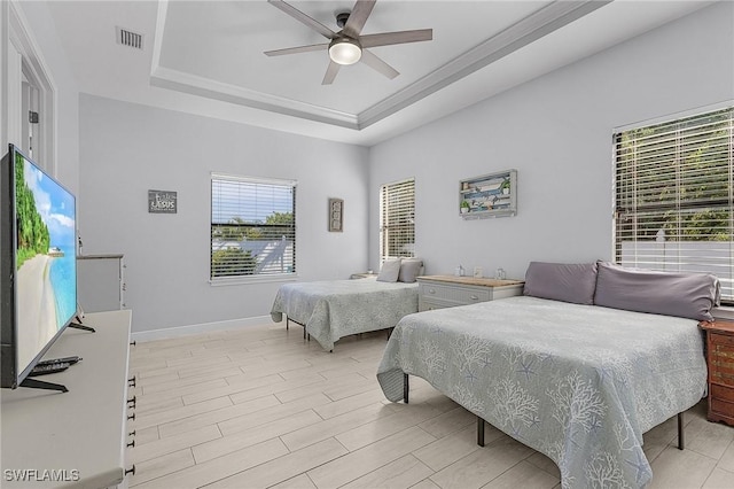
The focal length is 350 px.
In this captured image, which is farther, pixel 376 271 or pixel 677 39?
pixel 376 271

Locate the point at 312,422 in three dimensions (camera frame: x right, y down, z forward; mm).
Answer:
(-363, 1187, 2311)

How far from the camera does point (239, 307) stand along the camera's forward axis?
4926 mm

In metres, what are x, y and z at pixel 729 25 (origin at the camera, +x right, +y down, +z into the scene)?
(2.56, -1.54, 2.45)

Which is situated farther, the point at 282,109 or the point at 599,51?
the point at 282,109

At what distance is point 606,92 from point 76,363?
408 centimetres

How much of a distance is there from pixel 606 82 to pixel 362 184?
3800 millimetres

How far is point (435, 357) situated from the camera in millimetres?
2240

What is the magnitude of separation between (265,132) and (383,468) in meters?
4.64

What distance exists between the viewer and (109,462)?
65cm

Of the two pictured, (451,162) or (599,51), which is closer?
(599,51)

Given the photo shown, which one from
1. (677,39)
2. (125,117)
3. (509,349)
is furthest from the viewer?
(125,117)

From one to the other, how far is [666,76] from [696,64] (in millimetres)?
177

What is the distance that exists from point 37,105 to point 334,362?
3.39 m

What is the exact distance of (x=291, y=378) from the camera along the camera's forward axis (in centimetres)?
307

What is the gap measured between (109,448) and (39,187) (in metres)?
0.87

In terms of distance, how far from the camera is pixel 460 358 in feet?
6.77

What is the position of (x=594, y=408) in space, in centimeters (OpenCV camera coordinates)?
(94, 67, 143)

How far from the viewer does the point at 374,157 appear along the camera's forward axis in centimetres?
613

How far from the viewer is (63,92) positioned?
329 centimetres

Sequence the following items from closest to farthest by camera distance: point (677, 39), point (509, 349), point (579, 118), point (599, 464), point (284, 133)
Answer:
point (599, 464)
point (509, 349)
point (677, 39)
point (579, 118)
point (284, 133)

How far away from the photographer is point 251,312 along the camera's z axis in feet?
16.5

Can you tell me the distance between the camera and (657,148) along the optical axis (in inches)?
112
